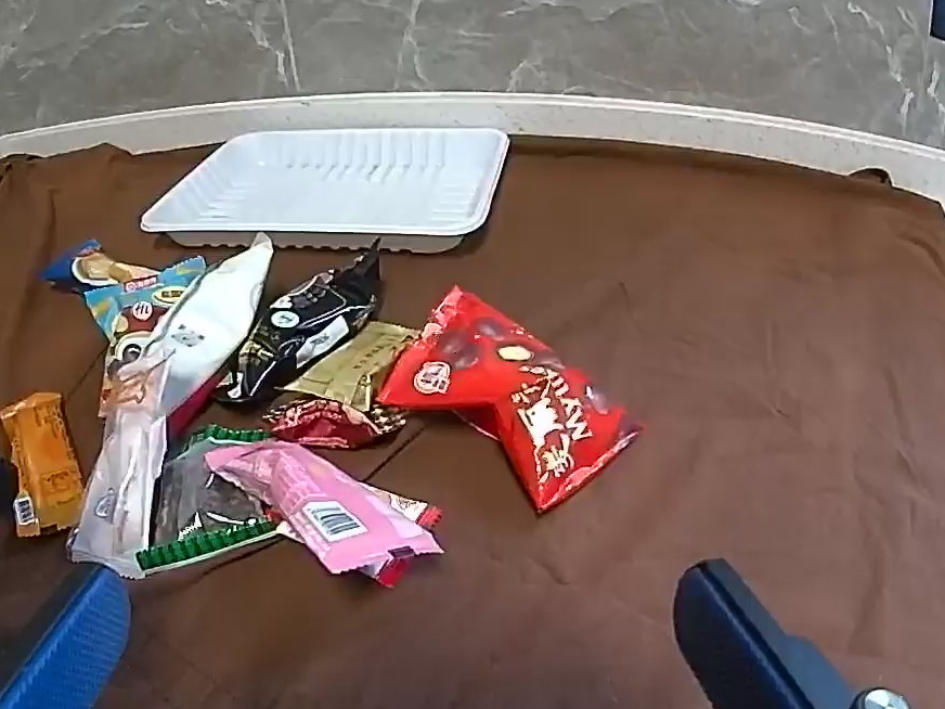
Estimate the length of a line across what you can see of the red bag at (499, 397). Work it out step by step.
Physical size ≈ 10.9 cm
Endpoints: (415, 341), (602, 467)
Apparent size = sqrt((602 - 415)^2 + (467 - 341)^2) = 225 px
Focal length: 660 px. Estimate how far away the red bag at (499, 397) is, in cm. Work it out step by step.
Distance = focal length * physical size / apparent size = 660 * 10.9 / 225 = 32.0 cm
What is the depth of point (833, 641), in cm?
20.5
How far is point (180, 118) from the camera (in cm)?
66.2
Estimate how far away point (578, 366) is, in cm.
35.4
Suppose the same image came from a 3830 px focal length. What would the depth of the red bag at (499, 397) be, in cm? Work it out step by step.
Distance = focal length * physical size / apparent size = 3830 * 10.9 / 225 = 185.5 cm
